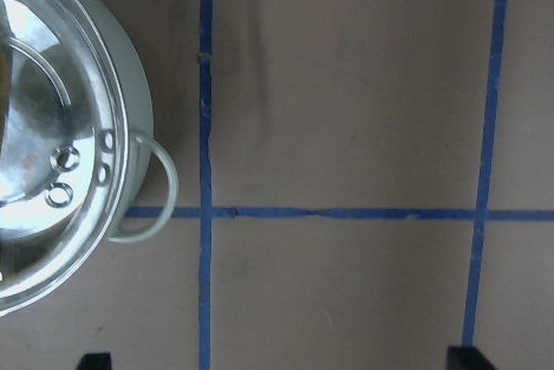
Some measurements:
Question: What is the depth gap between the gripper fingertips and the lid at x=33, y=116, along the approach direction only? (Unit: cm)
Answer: 24.0

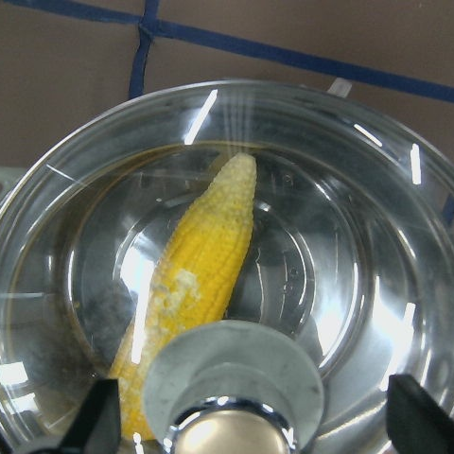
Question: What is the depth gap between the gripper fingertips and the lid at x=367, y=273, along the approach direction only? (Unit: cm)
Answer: 10.2

